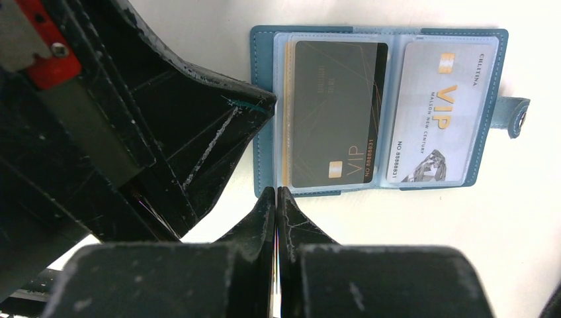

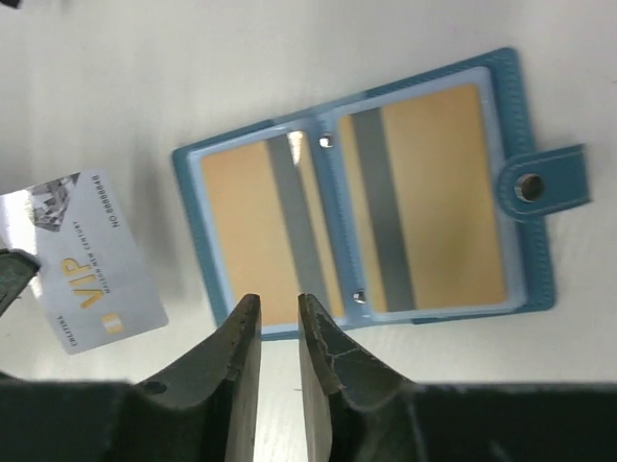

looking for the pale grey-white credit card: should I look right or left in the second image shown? left
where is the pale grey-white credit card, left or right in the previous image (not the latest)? right
